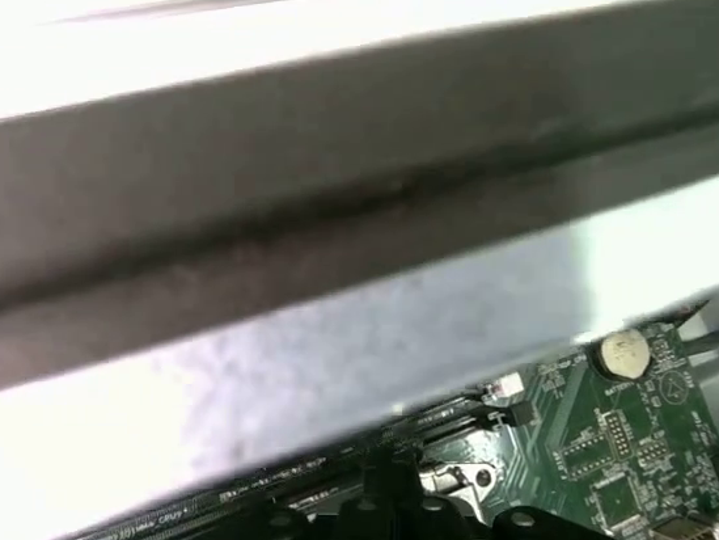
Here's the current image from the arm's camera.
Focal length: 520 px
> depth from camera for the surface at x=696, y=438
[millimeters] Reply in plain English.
The z-distance from the camera to the surface at x=696, y=438 is 196 mm.
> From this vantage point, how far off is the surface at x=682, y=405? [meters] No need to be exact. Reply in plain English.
From the viewpoint of this photo, the surface at x=682, y=405 is 0.20 m away.
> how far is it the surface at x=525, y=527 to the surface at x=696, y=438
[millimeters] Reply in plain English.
A string stretched from the surface at x=525, y=527 to the surface at x=696, y=438 would measure 150 mm.
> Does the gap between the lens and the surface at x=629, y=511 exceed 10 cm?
yes
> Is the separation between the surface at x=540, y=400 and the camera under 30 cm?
yes
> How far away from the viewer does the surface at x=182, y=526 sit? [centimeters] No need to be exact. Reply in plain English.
The surface at x=182, y=526 sits 16 cm from the camera.
